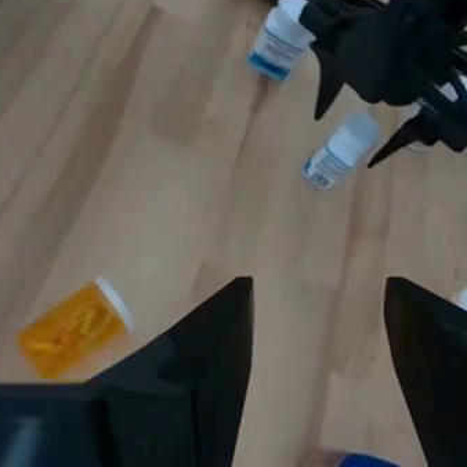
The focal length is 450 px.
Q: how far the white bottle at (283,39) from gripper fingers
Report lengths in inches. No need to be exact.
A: Approximately 16 inches.
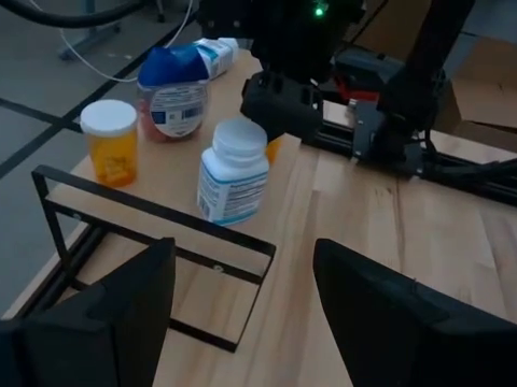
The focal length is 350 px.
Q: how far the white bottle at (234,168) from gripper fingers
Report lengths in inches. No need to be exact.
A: Approximately 6 inches.
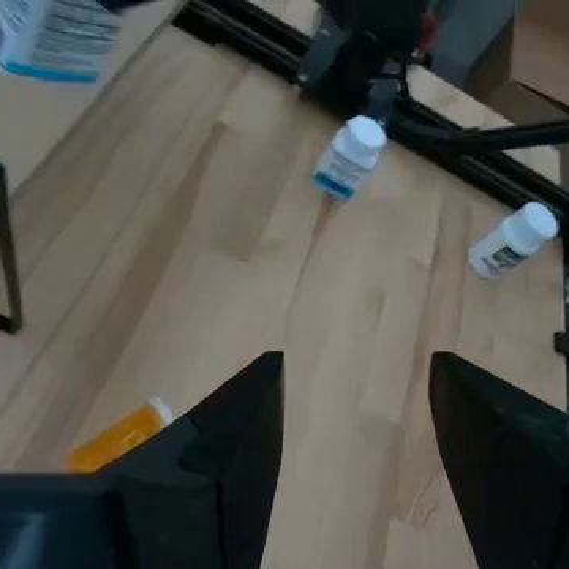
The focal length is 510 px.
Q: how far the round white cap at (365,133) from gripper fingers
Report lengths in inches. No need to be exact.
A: Approximately 17 inches.
